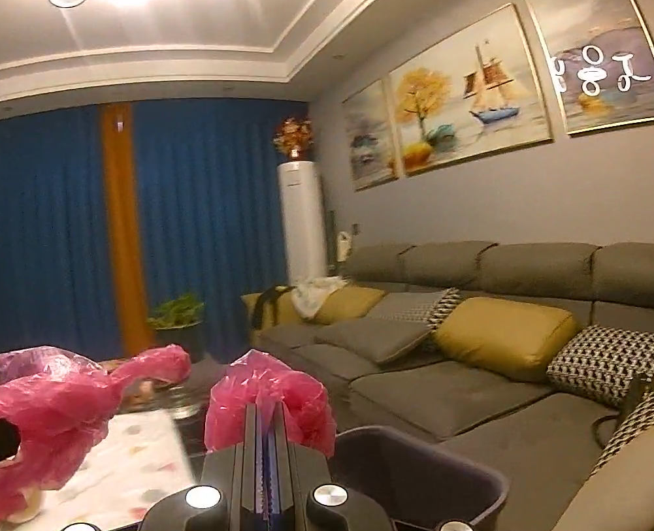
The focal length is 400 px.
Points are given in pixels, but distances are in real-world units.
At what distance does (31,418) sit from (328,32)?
305.9 centimetres

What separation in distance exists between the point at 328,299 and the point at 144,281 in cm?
154.8

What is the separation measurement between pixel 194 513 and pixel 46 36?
3.180 metres

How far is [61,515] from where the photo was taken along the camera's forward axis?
1.035 ft

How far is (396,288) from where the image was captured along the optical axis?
260.6 centimetres

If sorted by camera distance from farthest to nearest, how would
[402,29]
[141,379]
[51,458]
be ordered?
[402,29]
[141,379]
[51,458]

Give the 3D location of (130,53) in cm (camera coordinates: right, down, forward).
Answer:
(-143.4, -172.8, 258.9)

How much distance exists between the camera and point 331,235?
3703mm

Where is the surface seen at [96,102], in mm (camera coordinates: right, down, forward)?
(-1911, -1500, 2892)

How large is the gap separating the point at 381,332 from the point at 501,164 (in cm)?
111.1

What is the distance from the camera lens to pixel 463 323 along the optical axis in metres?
1.711

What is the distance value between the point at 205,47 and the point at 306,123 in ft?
3.787

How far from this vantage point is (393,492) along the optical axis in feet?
1.257

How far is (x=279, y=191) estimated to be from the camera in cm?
368.7

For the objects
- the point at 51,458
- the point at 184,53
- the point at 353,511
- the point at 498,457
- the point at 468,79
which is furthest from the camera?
the point at 184,53

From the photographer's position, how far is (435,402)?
126.9 centimetres

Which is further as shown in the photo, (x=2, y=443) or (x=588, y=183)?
(x=588, y=183)

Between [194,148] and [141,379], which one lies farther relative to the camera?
[194,148]

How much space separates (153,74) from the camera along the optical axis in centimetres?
280.8

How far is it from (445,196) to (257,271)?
1.837m

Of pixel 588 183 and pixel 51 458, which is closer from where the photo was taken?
pixel 51 458

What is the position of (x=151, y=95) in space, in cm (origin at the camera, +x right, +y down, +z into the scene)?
(-146.2, -154.9, 309.9)

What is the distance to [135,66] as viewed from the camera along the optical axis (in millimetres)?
2738
